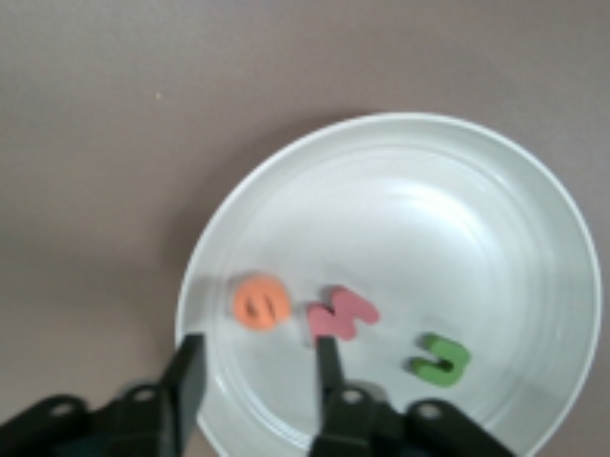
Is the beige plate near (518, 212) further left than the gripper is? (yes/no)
no
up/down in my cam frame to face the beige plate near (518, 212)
To point straight at the beige plate near (518, 212), the robot's hand shifts in its camera picture up.
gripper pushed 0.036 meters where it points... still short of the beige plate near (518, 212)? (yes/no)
yes
